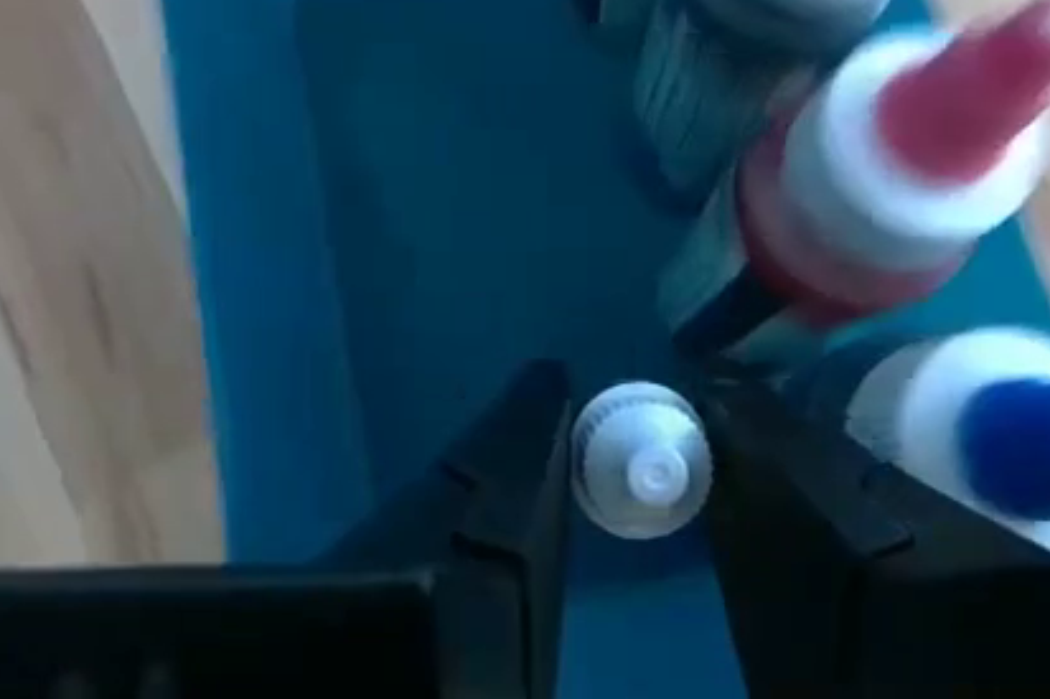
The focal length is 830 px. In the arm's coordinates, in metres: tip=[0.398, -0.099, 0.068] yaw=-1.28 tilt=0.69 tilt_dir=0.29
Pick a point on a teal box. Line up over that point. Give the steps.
Teal box: pixel (392, 171)
Going straight down, the gripper lands at: (642, 389)
Offset right in the image ≈ -0.050 m
Offset up in the image ≈ 0.062 m
Image right, in the arm's axes = (cos(yaw), sin(yaw)) = (cos(-1.28), sin(-1.28)) = (0.287, -0.958)
Image up, in the arm's axes = (-sin(yaw), cos(yaw)) = (0.958, 0.287)
Move = offset right × image right + offset up × image up = -0.050 × (0.287, -0.958) + 0.062 × (0.958, 0.287) = (0.045, 0.066) m
Goal = tip + move = (0.398, -0.099) + (0.045, 0.066) = (0.443, -0.033) m
Distance to move = √(0.045² + 0.066²) = 0.080 m
Lined up before the move (within 0.02 m)? 0.080 ≥ 0.02, so no
